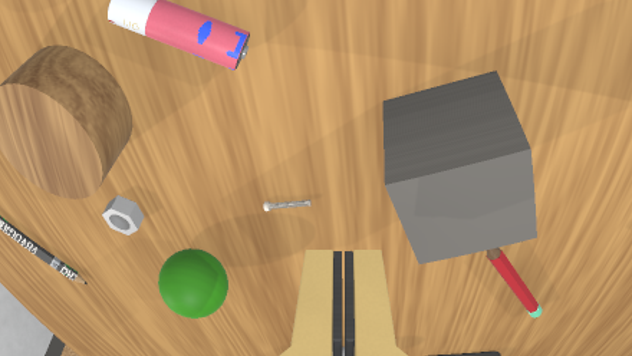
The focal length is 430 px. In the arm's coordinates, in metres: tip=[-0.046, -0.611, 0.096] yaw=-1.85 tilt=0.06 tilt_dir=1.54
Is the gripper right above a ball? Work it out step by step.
Ball: pixel (193, 284)
Going straight down, the gripper lands at: (351, 143)
Offset right in the image ≈ -0.078 m
Offset up in the image ≈ -0.075 m
Image right, in the arm's axes = (cos(yaw), sin(yaw)) = (cos(-1.85), sin(-1.85)) = (-0.276, -0.961)
Image up, in the arm's axes = (-sin(yaw), cos(yaw)) = (0.961, -0.276)
Move = offset right · image right + offset up · image up = -0.078 · (-0.276, -0.961) + (-0.075) · (0.961, -0.276) = (-0.051, 0.096) m
Goal = tip + move = (-0.046, -0.611) + (-0.051, 0.096) = (-0.097, -0.515) m
Distance to move = √((-0.051)² + 0.096²) = 0.109 m
Lined up (within 0.02 m)? 0.109 ≥ 0.02, so no
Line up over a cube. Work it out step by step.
Cube: pixel (459, 168)
Going straight down, the gripper lands at: (351, 143)
Offset right in the image ≈ 0.033 m
Offset up in the image ≈ 0.028 m (measured parallel to the ground, though from here the point appears below the landing spot)
Image right, in the arm's axes = (cos(yaw), sin(yaw)) = (cos(-1.85), sin(-1.85)) = (-0.276, -0.961)
Image up, in the arm's axes = (-sin(yaw), cos(yaw)) = (0.961, -0.276)
Move = offset right · image right + offset up · image up = 0.033 · (-0.276, -0.961) + 0.028 · (0.961, -0.276) = (0.018, -0.039) m
Goal = tip + move = (-0.046, -0.611) + (0.018, -0.039) = (-0.028, -0.650) m
Distance to move = √(0.018² + (-0.039)²) = 0.043 m
Lined up to begin with (within 0.02 m)? 0.043 ≥ 0.02, so no
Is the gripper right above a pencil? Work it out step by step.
Pencil: pixel (513, 281)
Going straight down, the gripper lands at: (351, 143)
Offset right in the image ≈ 0.094 m
Offset up in the image ≈ -0.092 m
Image right, in the arm's axes = (cos(yaw), sin(yaw)) = (cos(-1.85), sin(-1.85)) = (-0.276, -0.961)
Image up, in the arm's axes = (-sin(yaw), cos(yaw)) = (0.961, -0.276)
Move = offset right · image right + offset up · image up = 0.094 · (-0.276, -0.961) + (-0.092) · (0.961, -0.276) = (-0.114, -0.065) m
Goal = tip + move = (-0.046, -0.611) + (-0.114, -0.065) = (-0.160, -0.676) m
Distance to move = √((-0.114)² + (-0.065)²) = 0.131 m
Lined up (within 0.02 m)? 0.131 ≥ 0.02, so no
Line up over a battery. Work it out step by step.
Battery: pixel (178, 27)
Going straight down, the gripper lands at: (351, 143)
Offset right in the image ≈ -0.057 m
Offset up in the image ≈ 0.057 m
Image right, in the arm's axes = (cos(yaw), sin(yaw)) = (cos(-1.85), sin(-1.85)) = (-0.276, -0.961)
Image up, in the arm's axes = (-sin(yaw), cos(yaw)) = (0.961, -0.276)
Move = offset right · image right + offset up · image up = -0.057 · (-0.276, -0.961) + 0.057 · (0.961, -0.276) = (0.071, 0.039) m
Goal = tip + move = (-0.046, -0.611) + (0.071, 0.039) = (0.025, -0.572) m
Distance to move = √(0.071² + 0.039²) = 0.081 m
Lined up to begin with (within 0.02 m)? 0.081 ≥ 0.02, so no
